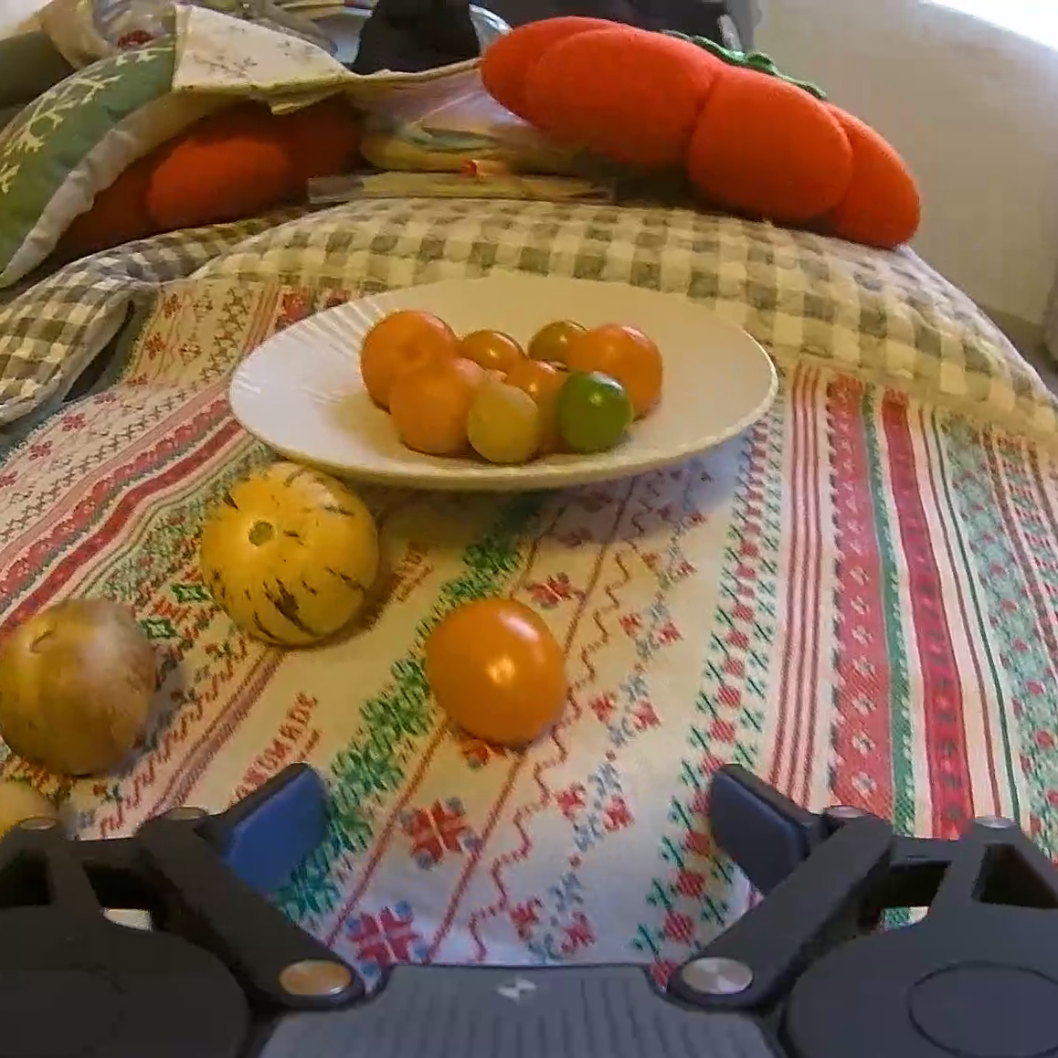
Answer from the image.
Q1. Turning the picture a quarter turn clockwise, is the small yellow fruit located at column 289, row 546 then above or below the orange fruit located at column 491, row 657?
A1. Above

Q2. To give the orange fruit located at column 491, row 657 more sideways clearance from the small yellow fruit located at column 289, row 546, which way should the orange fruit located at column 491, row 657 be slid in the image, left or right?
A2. Right

